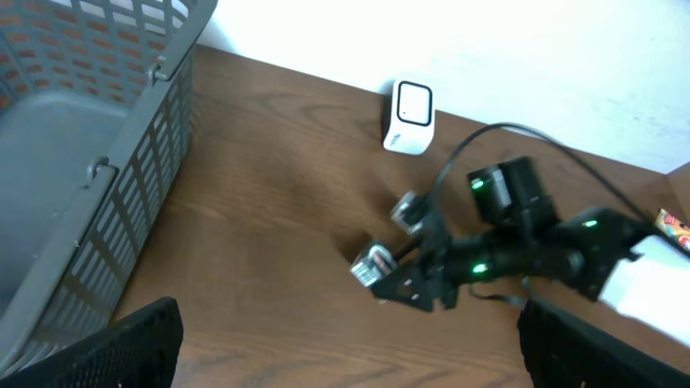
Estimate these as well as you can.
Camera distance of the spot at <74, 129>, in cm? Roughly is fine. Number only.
50
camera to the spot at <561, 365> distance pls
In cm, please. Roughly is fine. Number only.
7
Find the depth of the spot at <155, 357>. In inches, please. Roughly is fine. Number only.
3
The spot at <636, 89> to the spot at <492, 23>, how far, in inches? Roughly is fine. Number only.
14
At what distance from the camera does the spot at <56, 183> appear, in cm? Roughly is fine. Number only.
46
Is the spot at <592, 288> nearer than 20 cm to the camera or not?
nope
